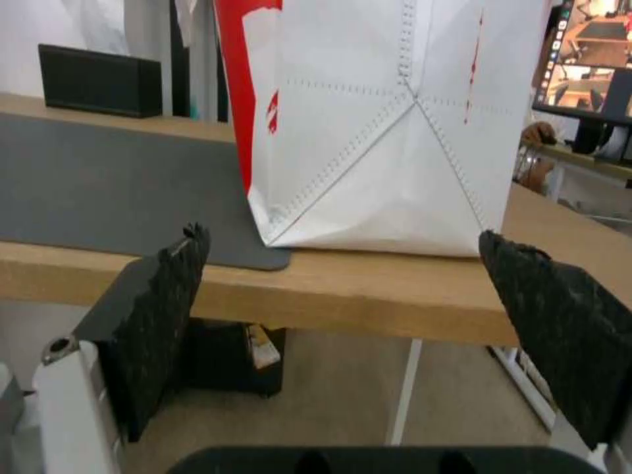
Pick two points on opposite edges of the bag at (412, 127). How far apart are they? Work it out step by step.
True span ≈ 22.2 cm
Edge pixels: (235, 127), (521, 127)
Span in pixels = 521 − 235 = 286 px
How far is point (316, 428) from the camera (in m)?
1.135
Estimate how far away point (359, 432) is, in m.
1.152
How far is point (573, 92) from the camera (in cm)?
100.5
